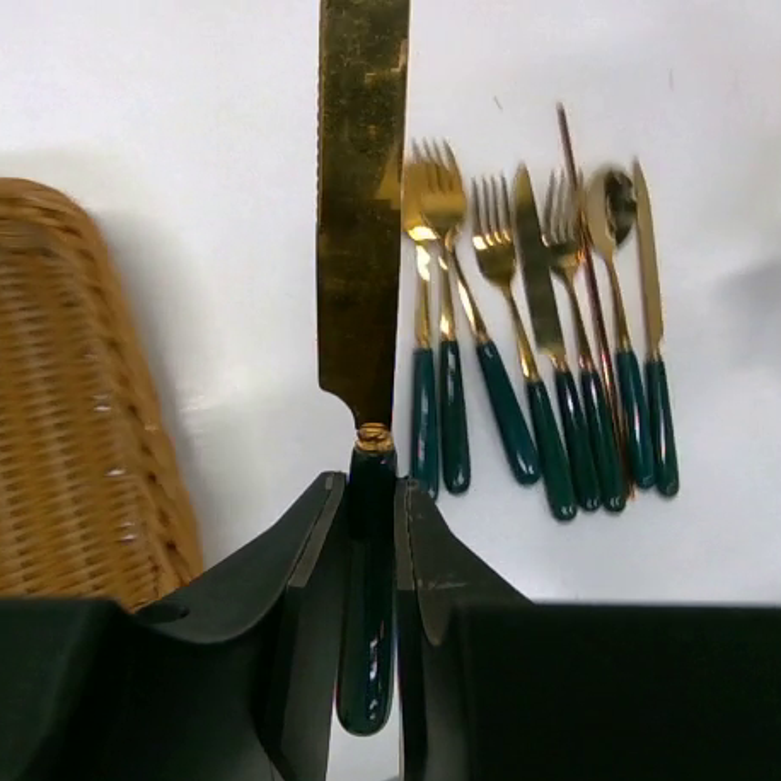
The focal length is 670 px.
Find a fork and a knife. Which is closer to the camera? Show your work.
Fork: pixel (490, 214), depth: about 36.5 cm
Knife: pixel (365, 34), depth: about 11.1 cm
Depths: 11.1 < 36.5
Closer to the camera: knife
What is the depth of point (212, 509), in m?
0.326
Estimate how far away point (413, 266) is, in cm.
35.2
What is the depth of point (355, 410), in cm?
13.8
